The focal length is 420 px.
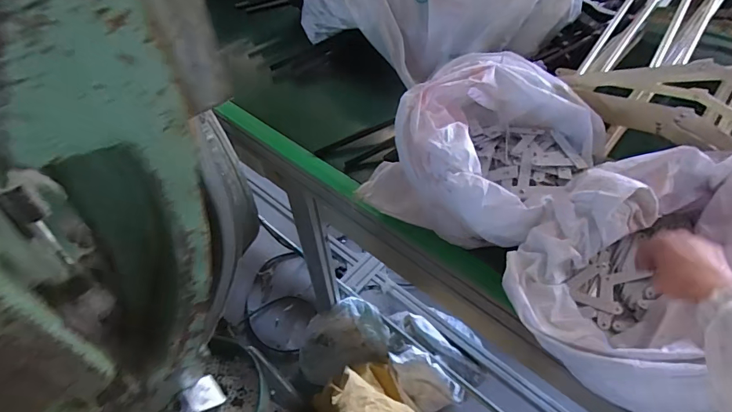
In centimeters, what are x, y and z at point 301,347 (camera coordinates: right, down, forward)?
(-22.1, 48.4, 143.9)

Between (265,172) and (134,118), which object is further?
(265,172)

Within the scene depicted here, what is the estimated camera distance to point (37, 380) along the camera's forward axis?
158 millimetres

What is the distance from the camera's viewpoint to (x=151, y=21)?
124 millimetres

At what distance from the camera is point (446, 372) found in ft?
4.17

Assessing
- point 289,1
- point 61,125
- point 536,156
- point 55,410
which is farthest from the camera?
point 289,1

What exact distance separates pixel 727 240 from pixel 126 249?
0.71m

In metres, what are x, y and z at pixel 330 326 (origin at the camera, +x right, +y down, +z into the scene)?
(-0.119, 0.402, 1.397)

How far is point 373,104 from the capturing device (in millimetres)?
1194

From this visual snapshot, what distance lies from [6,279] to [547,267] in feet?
1.75

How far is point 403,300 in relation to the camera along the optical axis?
1.40 metres

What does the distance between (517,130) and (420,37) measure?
0.35 m

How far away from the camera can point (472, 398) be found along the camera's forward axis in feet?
4.27

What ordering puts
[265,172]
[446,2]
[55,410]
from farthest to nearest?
[265,172] > [446,2] > [55,410]

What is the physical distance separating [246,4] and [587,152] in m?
0.99

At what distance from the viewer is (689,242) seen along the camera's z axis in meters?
0.48

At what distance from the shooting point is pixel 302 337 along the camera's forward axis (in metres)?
1.45

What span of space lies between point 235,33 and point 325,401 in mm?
1389

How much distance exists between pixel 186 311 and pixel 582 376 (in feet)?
1.60

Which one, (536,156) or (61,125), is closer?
(61,125)

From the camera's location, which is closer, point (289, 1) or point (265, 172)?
point (265, 172)

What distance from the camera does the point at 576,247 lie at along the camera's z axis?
1.815ft

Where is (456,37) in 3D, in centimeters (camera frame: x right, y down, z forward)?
(20.8, -38.6, 96.2)
